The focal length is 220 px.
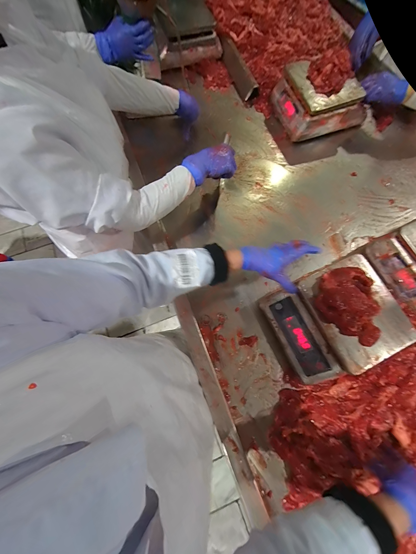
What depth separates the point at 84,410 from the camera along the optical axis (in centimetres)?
16.4

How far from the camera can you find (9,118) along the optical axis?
0.29m

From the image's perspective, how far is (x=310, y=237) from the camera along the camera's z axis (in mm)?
667

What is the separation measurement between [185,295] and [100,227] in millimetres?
251

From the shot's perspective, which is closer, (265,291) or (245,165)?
(265,291)

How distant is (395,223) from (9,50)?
37.82 inches

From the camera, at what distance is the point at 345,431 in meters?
0.49

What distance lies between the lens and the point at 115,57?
681mm

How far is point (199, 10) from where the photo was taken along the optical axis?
807 mm

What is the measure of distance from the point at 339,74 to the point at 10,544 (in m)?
1.04

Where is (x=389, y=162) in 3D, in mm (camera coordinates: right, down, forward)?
(610, -386, 734)

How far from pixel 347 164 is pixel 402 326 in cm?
55.7

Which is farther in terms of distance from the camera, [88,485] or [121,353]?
[121,353]

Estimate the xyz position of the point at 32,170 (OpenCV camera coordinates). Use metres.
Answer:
(-0.265, -0.161, 0.329)

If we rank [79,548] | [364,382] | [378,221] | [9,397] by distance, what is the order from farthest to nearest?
[378,221]
[364,382]
[9,397]
[79,548]

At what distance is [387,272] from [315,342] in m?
0.32

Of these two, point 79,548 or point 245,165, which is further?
point 245,165

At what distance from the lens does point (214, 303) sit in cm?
58.4

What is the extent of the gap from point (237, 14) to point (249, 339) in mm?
1208

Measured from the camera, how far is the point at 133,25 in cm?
61.0

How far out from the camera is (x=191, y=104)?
65.8 cm

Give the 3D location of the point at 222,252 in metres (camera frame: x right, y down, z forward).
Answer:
(0.028, -0.047, 0.424)

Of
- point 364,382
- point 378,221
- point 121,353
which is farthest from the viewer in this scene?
point 378,221
